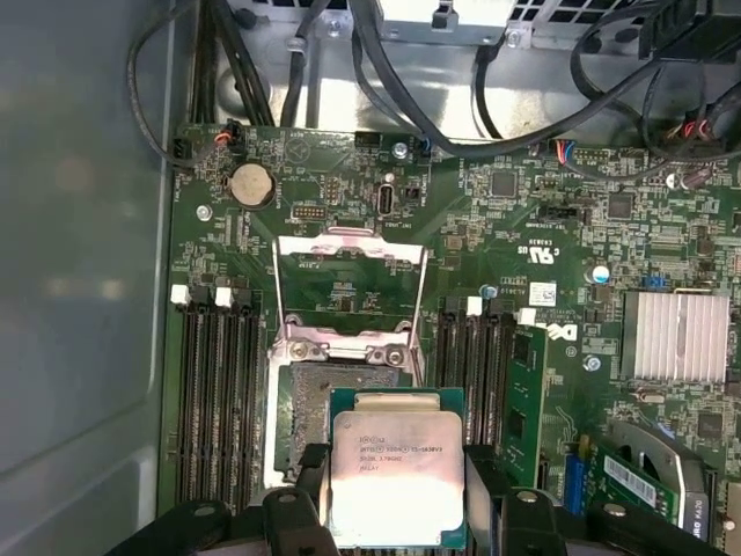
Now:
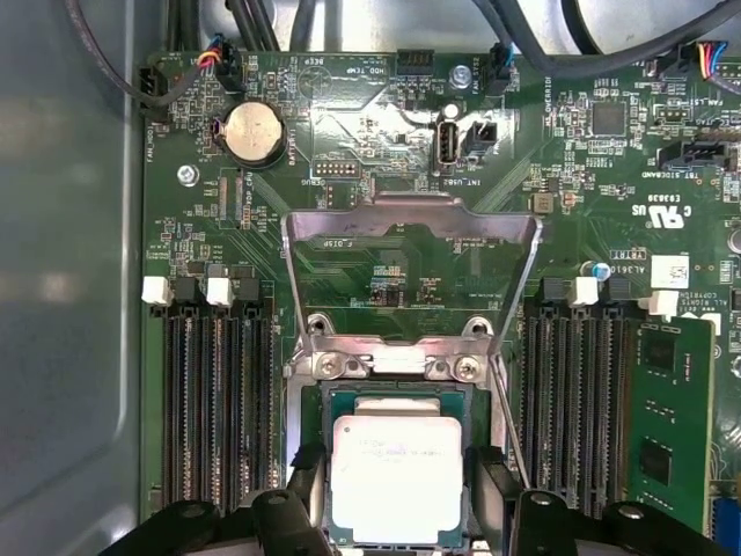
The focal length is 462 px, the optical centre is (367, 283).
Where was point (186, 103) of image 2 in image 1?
[205, 160]
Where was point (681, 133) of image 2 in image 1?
[554, 197]
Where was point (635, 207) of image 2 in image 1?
[519, 248]
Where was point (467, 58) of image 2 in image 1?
[405, 137]
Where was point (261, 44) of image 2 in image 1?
[260, 118]
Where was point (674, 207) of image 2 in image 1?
[547, 249]
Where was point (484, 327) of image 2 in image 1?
[409, 328]
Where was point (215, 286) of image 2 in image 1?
[221, 293]
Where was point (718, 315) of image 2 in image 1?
[575, 326]
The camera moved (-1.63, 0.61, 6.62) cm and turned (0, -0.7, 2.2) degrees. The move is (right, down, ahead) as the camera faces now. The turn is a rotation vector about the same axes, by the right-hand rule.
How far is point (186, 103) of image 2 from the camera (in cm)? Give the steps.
Match in image 1: (205, 160)
Lens distortion: small
Corrected for the turn = (205, 160) rotated by (0, 0.7, -2.2) degrees = (207, 167)
Shift in y = 167 - 103 = 64 px
Pixels from centre = 167 - 283 = -116 px
Depth = (focal length * move down - pixels from centre * move ahead) / shift = (462 * 0.61 - (-116) * 6.62) / 64 = (281.82 - (-767.92)) / 64 = 1049.74 / 64 = 16.4 cm
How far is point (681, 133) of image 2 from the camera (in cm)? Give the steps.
Match in image 1: (554, 197)
Lens distortion: small
Corrected for the turn = (554, 197) rotated by (0, 0.7, -2.2) degrees = (557, 189)
Shift in x = 557 - 681 = -124 px
Pixels from centre = 557 - 367 = 190 px
Depth = (focal length * move right - pixels from centre * move ahead) / shift = (462 * (-1.63) - 190 * 6.62) / (-124) = (-753.06 - 1257.8) / (-124) = -2010.86 / (-124) = 16.2 cm
